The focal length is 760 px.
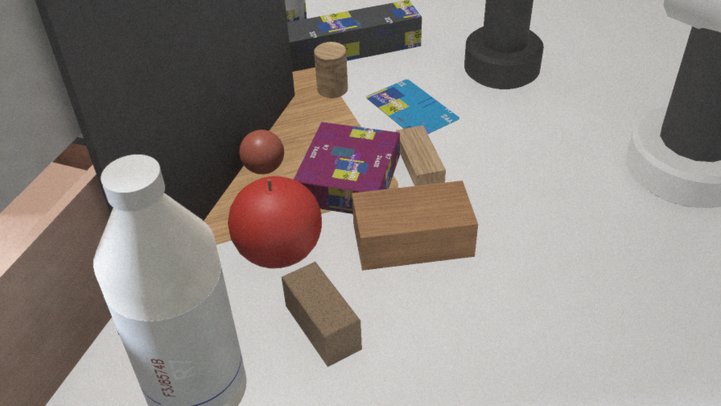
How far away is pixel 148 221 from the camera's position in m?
0.399

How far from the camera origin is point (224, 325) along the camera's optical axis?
46.3cm

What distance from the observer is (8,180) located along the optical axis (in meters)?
0.433

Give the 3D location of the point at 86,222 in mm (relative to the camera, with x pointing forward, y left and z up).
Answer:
(510, 184, -13)

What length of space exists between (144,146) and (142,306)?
0.524 feet

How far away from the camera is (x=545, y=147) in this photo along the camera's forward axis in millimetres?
704

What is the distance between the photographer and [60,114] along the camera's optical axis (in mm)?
462

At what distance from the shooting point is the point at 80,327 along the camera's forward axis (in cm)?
53.0

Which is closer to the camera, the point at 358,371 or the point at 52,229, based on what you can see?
the point at 52,229

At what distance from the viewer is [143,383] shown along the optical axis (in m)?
0.476

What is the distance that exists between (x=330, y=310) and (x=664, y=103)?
1.398ft

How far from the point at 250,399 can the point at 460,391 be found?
5.63 inches

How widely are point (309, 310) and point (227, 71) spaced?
22.2 cm

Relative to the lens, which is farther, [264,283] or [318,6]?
[318,6]

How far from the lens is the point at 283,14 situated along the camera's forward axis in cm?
70.9

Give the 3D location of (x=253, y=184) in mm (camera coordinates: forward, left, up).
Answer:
(582, 82, 14)

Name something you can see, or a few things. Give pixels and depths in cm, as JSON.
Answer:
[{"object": "box", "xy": [322, 313], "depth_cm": 52.5}, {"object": "bottle", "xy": [166, 292], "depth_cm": 41.0}, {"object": "block", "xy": [421, 156], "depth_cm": 67.4}, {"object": "ball", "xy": [261, 151], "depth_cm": 66.0}]

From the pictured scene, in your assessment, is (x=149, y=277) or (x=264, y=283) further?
(x=264, y=283)
